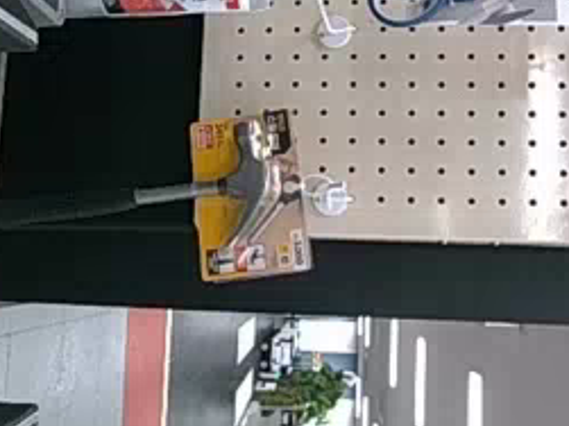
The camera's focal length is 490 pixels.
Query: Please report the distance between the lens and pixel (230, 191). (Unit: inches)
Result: I'd estimate 16 inches.
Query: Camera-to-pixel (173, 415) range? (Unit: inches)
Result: 115 inches.
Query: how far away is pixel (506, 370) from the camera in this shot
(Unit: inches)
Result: Estimated at 137 inches.
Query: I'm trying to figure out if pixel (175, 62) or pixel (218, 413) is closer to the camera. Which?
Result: Pixel (175, 62) is nearer the lens.
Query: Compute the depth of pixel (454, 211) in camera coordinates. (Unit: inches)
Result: Estimated at 19 inches.
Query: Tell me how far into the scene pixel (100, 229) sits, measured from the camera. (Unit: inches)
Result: About 21 inches from the camera.
